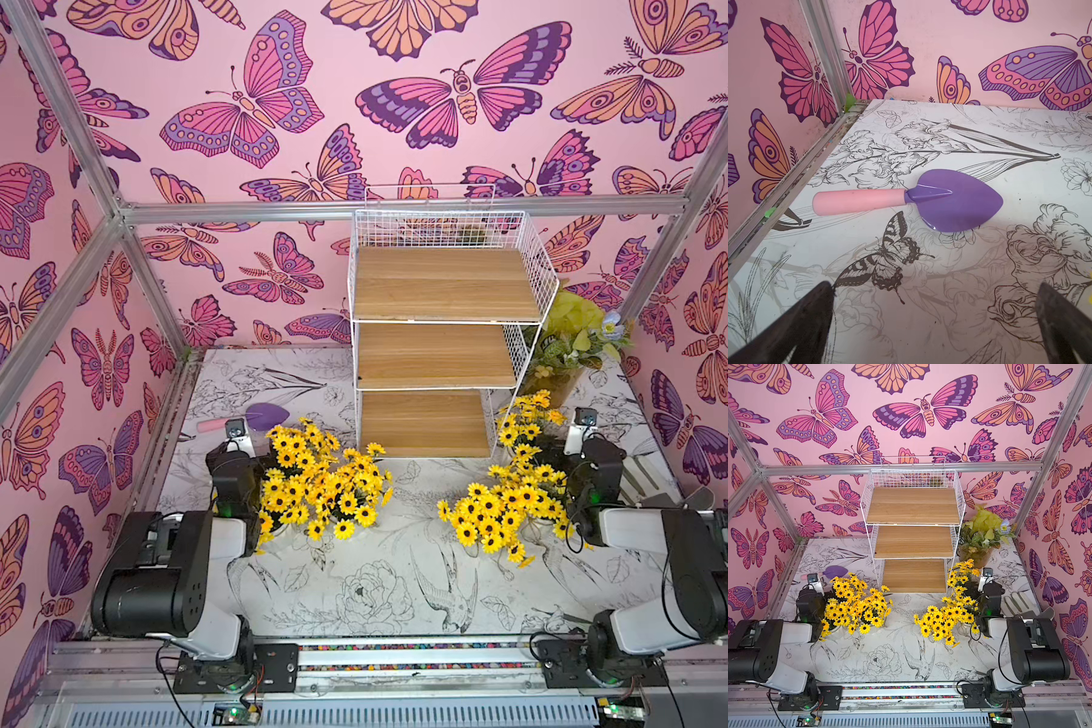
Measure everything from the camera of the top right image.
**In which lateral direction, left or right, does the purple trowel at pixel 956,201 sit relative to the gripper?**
Right.

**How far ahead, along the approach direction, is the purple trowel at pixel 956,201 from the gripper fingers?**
12.2 centimetres.

